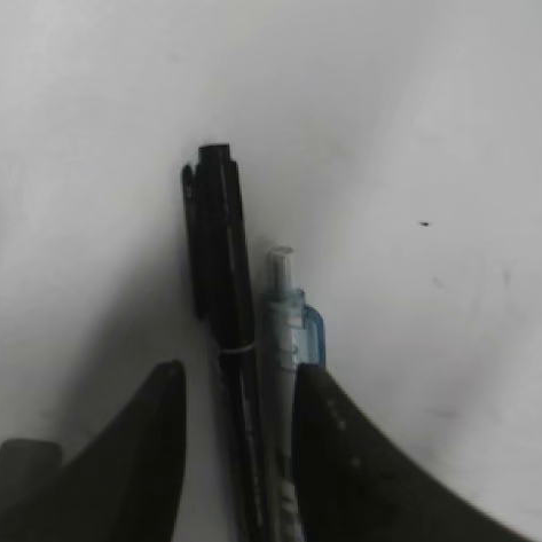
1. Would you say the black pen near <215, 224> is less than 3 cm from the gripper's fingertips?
Nope.
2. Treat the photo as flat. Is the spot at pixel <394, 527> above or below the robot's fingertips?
Below.
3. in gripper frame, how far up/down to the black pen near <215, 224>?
Up by 3.6 cm.
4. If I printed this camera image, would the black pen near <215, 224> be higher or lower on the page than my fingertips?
Higher.
